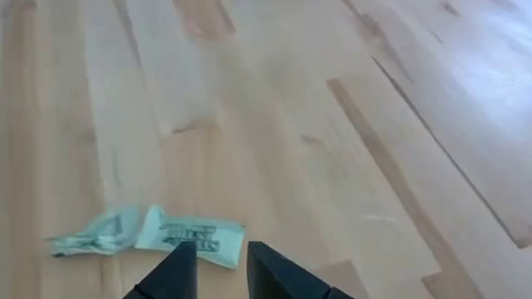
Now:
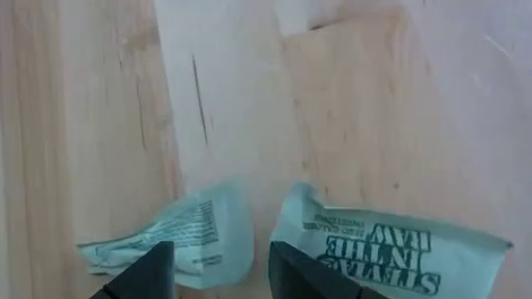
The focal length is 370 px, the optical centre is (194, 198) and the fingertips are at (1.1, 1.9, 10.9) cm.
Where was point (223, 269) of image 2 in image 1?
[124, 246]
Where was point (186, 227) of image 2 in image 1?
[106, 227]
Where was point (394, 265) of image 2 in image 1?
[198, 239]
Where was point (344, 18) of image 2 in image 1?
[190, 128]
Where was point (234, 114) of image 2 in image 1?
[134, 175]
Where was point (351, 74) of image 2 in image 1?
[192, 155]
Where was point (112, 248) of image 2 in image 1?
[67, 239]
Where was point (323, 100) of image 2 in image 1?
[178, 168]
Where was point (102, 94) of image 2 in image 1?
[63, 167]
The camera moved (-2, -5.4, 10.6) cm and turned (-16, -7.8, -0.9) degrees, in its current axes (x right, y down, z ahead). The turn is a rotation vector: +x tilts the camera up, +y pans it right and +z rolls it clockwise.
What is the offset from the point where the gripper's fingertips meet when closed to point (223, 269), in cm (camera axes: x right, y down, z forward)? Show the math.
Match in image 1: (124, 246)
Lens distortion: small
Corrected for the turn = (124, 246) rotated by (16, 7.8, 0.9) degrees = (175, 141)
Disparity in y = 141 − 269 = -128 px
Pixels from centre = 141 − 198 = -57 px
Depth = (focal length × move down − pixels from centre × move ahead) / disparity = (370 × (-5.4) − (-57) × 10.6) / (-128) = (-1998 − (-604.2)) / (-128) = -1393.8 / (-128) = 10.9 cm
Right of the camera = (x − centre x) × depth / focal length = (223 − 194) × 10.9 / 370 = 0.9 cm
Down from the camera = (y − centre y) × depth / focal length = (269 − 198) × 10.9 / 370 = 2.1 cm
From the fingertips = (right, down, depth) − fingertips = (0.9, 2.1, 10.9) − (1.1, 1.9, 10.9) = (-0.2, 0.2, 0.0) cm
Would closing now pinch that exact spot? yes
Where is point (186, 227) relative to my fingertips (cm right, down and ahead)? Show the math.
Match in image 1: (106, 227)
Lens distortion: small
Corrected for the turn = (106, 227) rotated by (16, 7.8, 0.9) degrees = (157, 122)
Disparity in y = 122 − 227 = -105 px
Pixels from centre = 122 − 198 = -76 px
Depth = (focal length × move down − pixels from centre × move ahead) / disparity = (370 × (-5.4) − (-76) × 10.6) / (-105) = (-1998 − (-805.6)) / (-105) = -1192.4 / (-105) = 11.4 cm
Right of the camera = (x − centre x) × depth / focal length = (186 − 194) × 11.4 / 370 = -0.2 cm
Down from the camera = (y − centre y) × depth / focal length = (227 − 198) × 11.4 / 370 = 0.9 cm
From the fingertips = (right, down, depth) − fingertips = (-0.2, 0.9, 11.4) − (1.1, 1.9, 10.9) = (-1.3, -1.0, 0.5) cm
Would closing now pinch that exact spot? maybe
